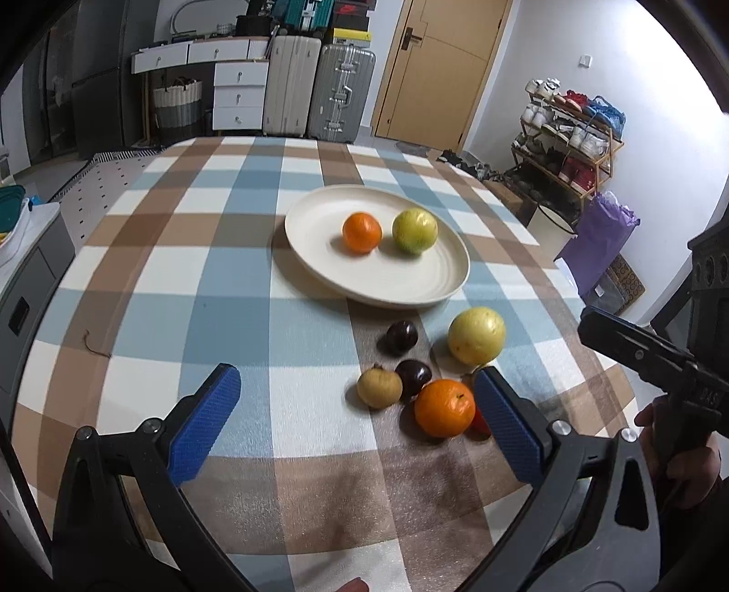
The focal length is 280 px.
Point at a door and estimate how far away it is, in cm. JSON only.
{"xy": [438, 68], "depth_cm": 214.0}
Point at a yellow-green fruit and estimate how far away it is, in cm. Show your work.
Location: (415, 230)
Edge pixels: (415, 207), (415, 255)
Apparent size = 255 - 207 = 48 px
Real size: about 6.0 cm
Distance from the camera = focal length * real size / apparent size = 280 * 6.0 / 48 = 35.0 cm
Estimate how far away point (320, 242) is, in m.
0.34
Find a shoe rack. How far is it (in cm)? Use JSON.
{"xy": [570, 137], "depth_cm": 122.2}
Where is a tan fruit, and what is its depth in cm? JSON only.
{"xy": [379, 388], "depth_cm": 19.6}
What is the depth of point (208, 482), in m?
0.14
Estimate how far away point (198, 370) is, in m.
0.20
